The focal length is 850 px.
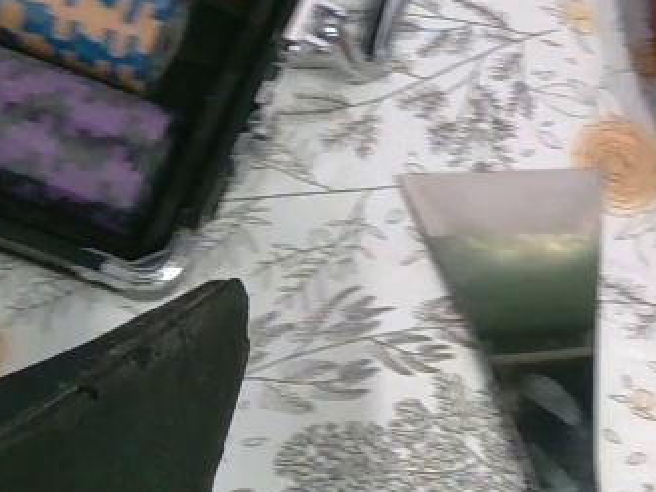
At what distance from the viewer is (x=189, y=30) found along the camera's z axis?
11.79 inches

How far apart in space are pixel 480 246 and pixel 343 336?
6.0cm

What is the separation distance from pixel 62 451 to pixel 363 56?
22.8 centimetres

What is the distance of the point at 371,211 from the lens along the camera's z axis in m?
0.30

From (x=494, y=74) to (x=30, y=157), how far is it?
0.17 meters

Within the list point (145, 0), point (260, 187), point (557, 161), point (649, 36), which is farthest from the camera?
point (649, 36)

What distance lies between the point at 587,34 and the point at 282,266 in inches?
6.40

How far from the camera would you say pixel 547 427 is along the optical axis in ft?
0.95

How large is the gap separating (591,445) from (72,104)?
197 millimetres

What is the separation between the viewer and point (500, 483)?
0.926 ft

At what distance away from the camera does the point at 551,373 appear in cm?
29.5

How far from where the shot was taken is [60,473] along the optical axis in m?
0.10

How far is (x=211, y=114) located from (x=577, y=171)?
0.470 ft

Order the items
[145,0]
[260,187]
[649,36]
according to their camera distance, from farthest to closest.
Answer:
[649,36] > [260,187] > [145,0]

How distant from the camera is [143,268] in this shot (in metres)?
0.25

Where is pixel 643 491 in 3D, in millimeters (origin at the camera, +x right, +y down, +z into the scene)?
(110, 86, 287)

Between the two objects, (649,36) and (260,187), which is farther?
(649,36)

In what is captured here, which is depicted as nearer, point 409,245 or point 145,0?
point 145,0

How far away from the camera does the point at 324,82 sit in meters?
0.32

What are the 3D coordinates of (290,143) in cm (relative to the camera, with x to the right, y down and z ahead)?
(-1.2, -3.6, 30.8)

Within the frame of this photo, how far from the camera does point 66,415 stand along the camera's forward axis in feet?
0.32

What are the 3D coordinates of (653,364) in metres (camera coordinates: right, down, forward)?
(0.120, 0.044, 0.302)
